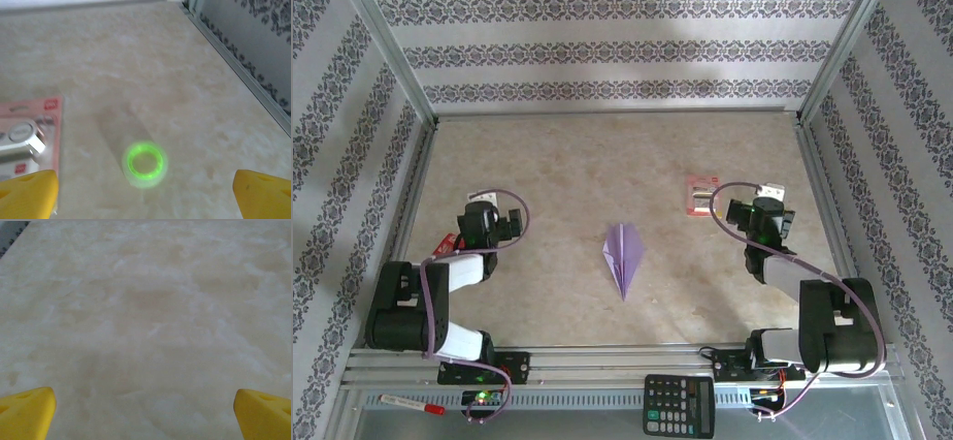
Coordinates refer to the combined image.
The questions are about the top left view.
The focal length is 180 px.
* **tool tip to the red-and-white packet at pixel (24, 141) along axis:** 6.9 cm
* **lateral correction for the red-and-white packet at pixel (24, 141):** left
